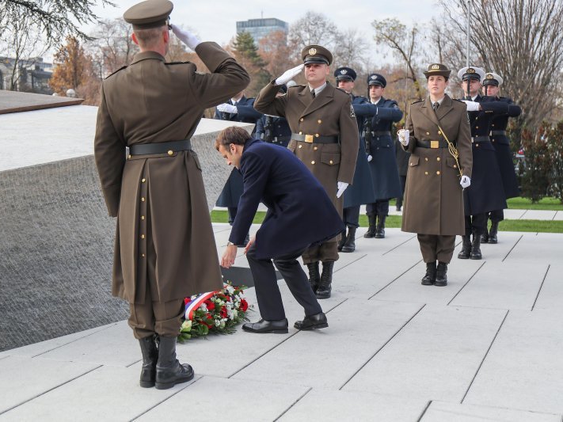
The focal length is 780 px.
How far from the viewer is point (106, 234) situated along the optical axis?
5225 mm

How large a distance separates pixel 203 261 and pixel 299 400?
0.82 metres

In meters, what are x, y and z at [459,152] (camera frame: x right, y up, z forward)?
(1.54, 0.51, 6.75)

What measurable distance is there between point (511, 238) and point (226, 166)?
4706mm

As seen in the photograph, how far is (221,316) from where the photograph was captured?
16.5ft

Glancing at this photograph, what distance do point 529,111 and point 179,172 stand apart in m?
20.8

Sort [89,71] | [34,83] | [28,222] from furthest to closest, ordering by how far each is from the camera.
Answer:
[89,71] → [34,83] → [28,222]

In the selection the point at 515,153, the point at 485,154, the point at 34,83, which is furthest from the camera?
the point at 34,83

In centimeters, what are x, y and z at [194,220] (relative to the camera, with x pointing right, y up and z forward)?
(-43, -5, 382)

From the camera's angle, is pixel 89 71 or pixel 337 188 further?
pixel 89 71

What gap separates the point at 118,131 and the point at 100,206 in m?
1.31

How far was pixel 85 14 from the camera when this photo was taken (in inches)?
720

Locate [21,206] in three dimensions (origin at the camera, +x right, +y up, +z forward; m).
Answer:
(-1.52, 0.03, 4.52)

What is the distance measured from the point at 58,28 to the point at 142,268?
15797 millimetres

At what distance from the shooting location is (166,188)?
3.78 m

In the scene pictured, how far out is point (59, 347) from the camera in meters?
4.68

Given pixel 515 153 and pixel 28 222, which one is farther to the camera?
pixel 515 153

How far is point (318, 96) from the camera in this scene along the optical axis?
6.21m

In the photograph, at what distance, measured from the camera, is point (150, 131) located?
12.5 feet

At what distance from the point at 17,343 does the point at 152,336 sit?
1312mm

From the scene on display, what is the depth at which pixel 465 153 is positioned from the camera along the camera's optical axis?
6.72 metres

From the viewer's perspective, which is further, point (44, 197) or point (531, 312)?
point (531, 312)

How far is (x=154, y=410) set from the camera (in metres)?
3.55
